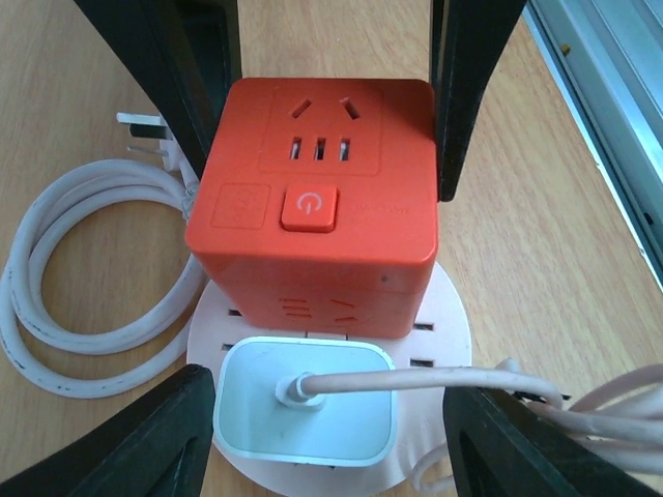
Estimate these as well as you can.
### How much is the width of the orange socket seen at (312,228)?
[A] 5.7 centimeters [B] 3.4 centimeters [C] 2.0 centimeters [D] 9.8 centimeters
[A]

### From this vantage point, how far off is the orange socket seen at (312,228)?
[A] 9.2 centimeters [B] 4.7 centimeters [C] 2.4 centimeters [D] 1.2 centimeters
[A]

